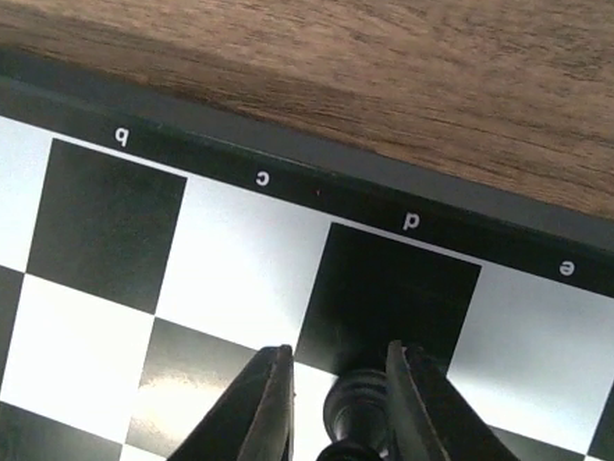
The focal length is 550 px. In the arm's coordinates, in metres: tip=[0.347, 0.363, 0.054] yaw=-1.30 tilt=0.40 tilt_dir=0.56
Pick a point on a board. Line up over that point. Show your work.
Board: pixel (99, 255)
Where the gripper would land: (349, 341)
Offset right in the picture: about -0.055 m
Offset up in the picture: about 0.017 m
Picture right, in the arm's axes = (cos(yaw), sin(yaw)) = (cos(-1.30), sin(-1.30)) = (0.267, -0.964)
Picture up, in the arm's axes = (-sin(yaw), cos(yaw)) = (0.964, 0.267)
Move = offset right * picture right + offset up * picture up = -0.055 * (0.267, -0.964) + 0.017 * (0.964, 0.267) = (0.002, 0.058) m
Target = tip + move = (0.347, 0.363) + (0.002, 0.058) = (0.349, 0.421) m
Distance to move = sqrt(0.002^2 + 0.058^2) = 0.058 m
Lined up before moving (within 0.02 m)? 0.058 >= 0.02, so no
